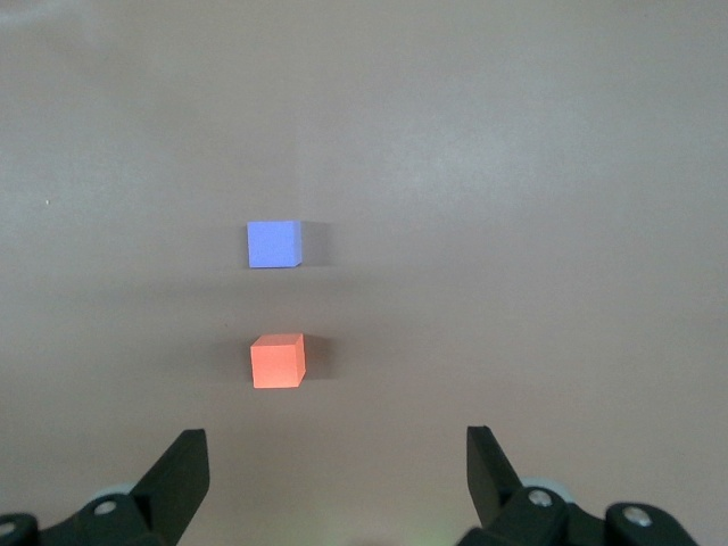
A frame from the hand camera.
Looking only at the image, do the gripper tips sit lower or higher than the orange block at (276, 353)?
lower
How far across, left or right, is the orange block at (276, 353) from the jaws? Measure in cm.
left 10.7 centimeters
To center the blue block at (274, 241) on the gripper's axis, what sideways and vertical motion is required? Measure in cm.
left 10.4 centimeters / up 5.5 centimeters
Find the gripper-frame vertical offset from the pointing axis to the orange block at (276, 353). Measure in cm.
down 9.6 centimeters
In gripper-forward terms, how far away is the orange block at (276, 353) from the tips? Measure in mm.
approximately 425 millimeters
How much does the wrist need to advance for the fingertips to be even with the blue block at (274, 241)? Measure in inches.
approximately 16.4 inches
